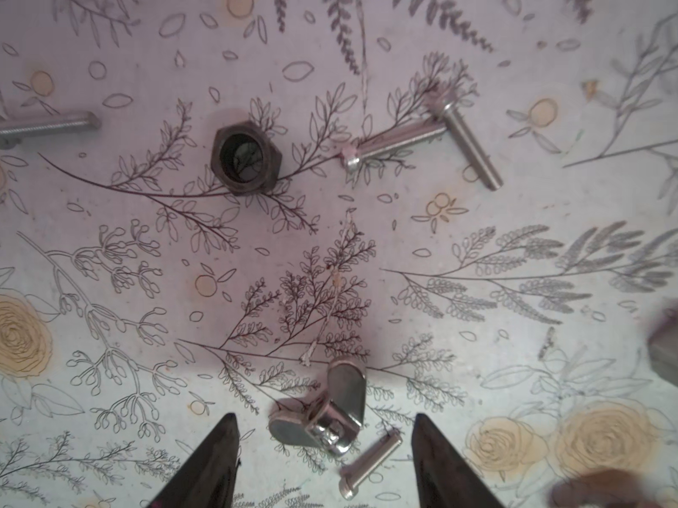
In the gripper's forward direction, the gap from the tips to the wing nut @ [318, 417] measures 0.7 inches.
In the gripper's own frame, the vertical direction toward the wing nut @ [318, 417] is down.
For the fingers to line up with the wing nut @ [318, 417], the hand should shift 0.2 inches left.
